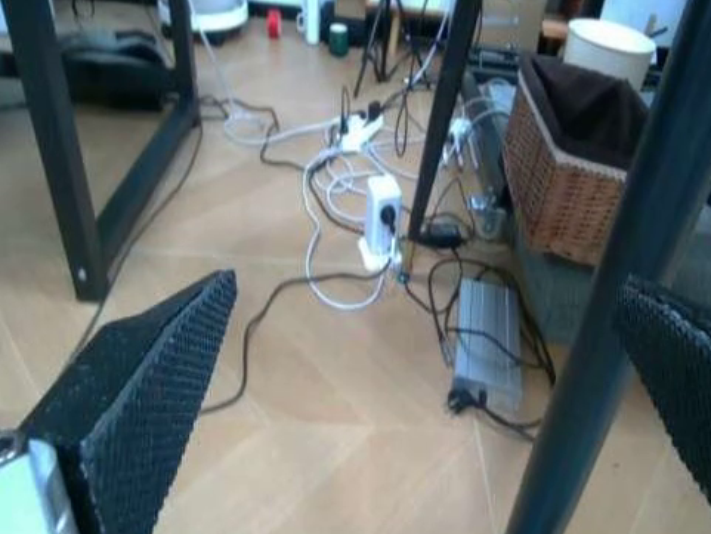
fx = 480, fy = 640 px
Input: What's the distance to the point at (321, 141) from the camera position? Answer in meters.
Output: 1.678 meters
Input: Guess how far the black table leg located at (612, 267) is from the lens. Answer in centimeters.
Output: 30.8 centimeters
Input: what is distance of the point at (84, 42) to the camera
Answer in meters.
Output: 1.601 meters
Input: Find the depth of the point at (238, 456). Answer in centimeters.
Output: 85.6 centimeters
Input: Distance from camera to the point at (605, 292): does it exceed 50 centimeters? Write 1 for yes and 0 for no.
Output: 0
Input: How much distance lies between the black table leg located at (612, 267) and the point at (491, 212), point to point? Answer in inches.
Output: 40.4 inches
